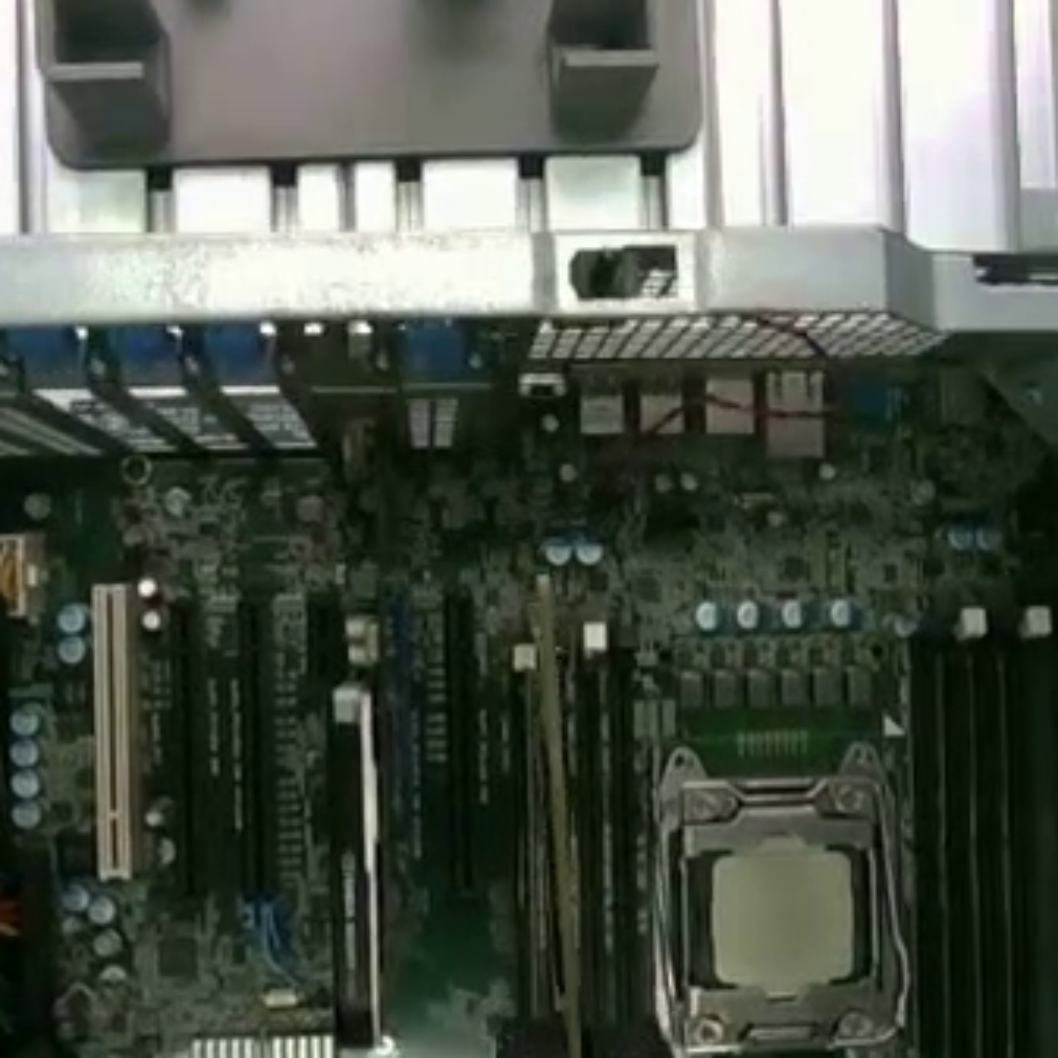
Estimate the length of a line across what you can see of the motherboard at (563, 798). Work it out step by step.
True size ≈ 30.5 cm
Edges: (16, 837), (1012, 767)
Size in the image = √((1012 - 16)² + (837 - 767)²) = 998 px
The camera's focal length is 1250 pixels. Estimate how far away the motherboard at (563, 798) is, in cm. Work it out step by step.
Distance from the camera = focal length × true size / size in the image = 1250 × 30.5 / 998 = 38.2 cm
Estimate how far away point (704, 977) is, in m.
0.378
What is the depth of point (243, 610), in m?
0.370
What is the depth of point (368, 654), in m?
0.316
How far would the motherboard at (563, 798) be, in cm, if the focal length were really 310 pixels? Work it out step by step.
Distance from the camera = focal length × true size / size in the image = 310 × 30.5 / 998 = 9.5 cm
